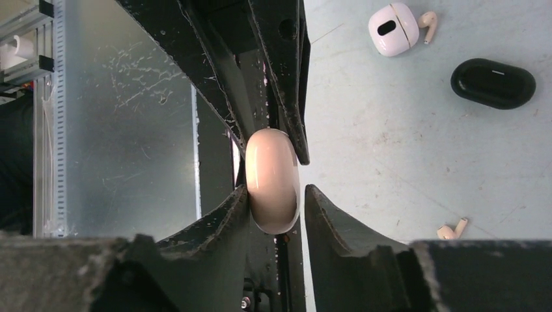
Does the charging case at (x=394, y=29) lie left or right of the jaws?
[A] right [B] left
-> A
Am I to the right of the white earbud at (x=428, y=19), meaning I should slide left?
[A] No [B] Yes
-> A
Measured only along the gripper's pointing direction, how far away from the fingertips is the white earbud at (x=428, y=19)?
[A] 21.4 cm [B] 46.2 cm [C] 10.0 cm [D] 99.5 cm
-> A
